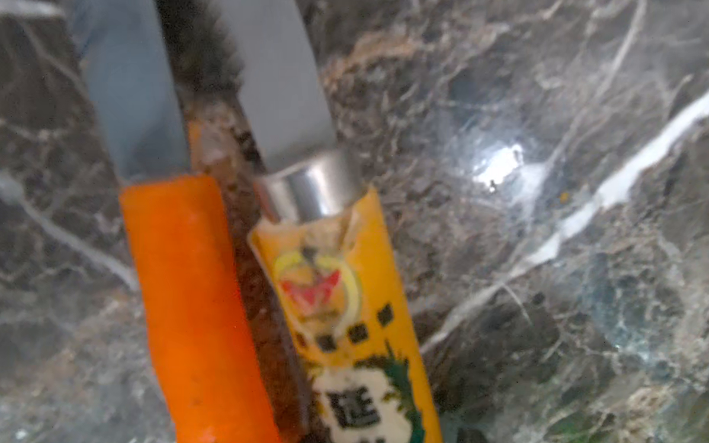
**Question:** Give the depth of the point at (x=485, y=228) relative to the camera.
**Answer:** Its depth is about 0.082 m.

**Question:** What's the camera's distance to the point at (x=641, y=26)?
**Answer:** It's roughly 0.068 m from the lens.

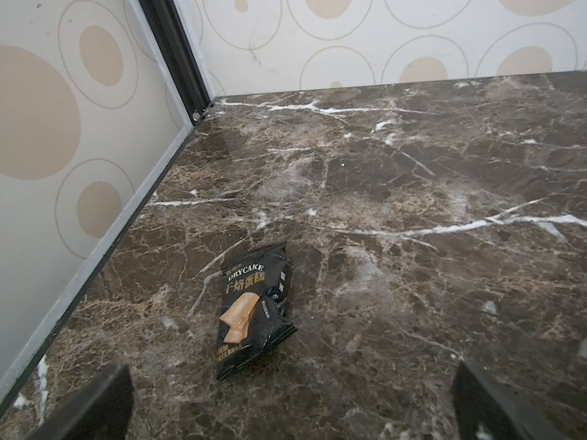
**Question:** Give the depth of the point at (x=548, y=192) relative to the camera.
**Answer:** Its depth is about 0.242 m.

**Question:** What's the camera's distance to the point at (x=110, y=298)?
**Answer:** It's roughly 0.256 m from the lens.

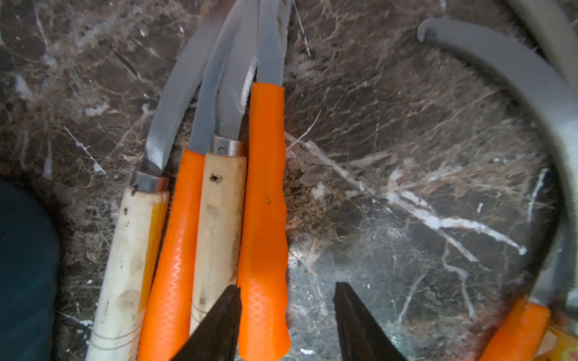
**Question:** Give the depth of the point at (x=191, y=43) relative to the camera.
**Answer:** Its depth is about 0.103 m.

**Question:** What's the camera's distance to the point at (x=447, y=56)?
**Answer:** It's roughly 0.098 m from the lens.

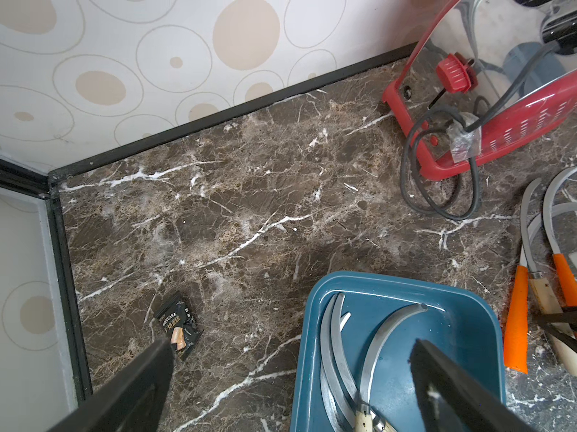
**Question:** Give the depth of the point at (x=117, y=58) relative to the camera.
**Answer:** Its depth is about 0.326 m.

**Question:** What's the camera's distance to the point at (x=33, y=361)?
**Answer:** It's roughly 0.365 m from the lens.

